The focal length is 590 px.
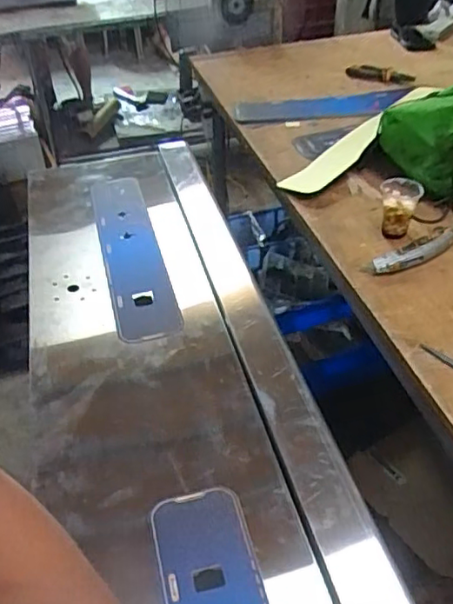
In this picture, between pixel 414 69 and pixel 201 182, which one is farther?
pixel 414 69

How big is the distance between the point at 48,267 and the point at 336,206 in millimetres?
510

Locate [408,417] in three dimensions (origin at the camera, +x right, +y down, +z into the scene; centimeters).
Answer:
(38.9, 24.8, 128.0)

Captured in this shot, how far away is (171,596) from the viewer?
0.576 metres

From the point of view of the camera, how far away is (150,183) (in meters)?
1.210

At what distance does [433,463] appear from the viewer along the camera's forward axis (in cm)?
120.8

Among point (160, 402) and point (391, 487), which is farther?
point (391, 487)

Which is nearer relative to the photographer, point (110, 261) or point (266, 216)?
point (110, 261)

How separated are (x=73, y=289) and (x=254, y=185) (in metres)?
1.798

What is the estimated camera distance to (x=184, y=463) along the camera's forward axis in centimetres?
69.4

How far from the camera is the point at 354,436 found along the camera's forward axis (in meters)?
1.298

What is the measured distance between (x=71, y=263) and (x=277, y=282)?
33.02 inches

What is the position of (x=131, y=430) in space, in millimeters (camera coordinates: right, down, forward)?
(-118, 161, 734)

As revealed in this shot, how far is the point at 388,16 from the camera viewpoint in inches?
101.71

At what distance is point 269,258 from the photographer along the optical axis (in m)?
1.750

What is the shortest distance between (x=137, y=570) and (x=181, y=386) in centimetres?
25.5

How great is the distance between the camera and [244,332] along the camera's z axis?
864 mm

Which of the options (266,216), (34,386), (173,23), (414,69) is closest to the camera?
(34,386)

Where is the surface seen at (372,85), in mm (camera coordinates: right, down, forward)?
(359, -533, 1502)

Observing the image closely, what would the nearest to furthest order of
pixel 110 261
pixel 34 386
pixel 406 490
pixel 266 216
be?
pixel 34 386
pixel 110 261
pixel 406 490
pixel 266 216

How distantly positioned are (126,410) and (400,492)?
0.700 metres

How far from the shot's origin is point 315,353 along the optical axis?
5.090ft

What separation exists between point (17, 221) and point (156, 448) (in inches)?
63.35
